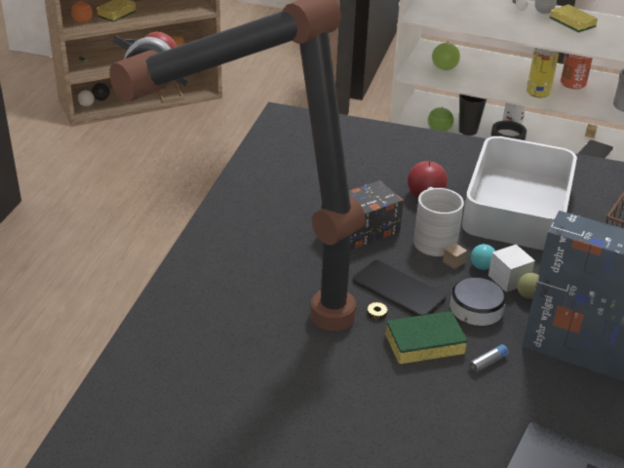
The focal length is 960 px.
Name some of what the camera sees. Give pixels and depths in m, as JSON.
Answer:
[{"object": "bin", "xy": [518, 188], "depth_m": 1.816}, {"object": "can", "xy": [478, 301], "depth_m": 1.498}]

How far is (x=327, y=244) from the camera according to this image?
1.391 metres

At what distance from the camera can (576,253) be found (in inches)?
52.63

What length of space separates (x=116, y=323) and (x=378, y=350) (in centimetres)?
127.8

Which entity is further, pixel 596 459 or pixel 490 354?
pixel 490 354

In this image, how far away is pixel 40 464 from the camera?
1259 millimetres

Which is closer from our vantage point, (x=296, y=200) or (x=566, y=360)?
(x=566, y=360)

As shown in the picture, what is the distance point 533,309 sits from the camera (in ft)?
4.665

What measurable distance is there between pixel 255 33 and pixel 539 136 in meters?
1.671

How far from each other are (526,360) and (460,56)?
1.497 meters

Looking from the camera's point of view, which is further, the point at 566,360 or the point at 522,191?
the point at 522,191

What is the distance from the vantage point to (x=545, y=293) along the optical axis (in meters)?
1.397

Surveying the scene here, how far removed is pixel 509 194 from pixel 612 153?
40.02 inches

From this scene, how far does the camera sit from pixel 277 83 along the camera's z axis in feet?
12.088

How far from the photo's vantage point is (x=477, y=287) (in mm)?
1527

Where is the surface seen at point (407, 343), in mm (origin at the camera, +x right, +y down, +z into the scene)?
(141, 163, 1425)

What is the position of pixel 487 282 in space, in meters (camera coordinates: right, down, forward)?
(0.282, 0.077, 1.537)

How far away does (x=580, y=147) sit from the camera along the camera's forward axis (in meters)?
2.706
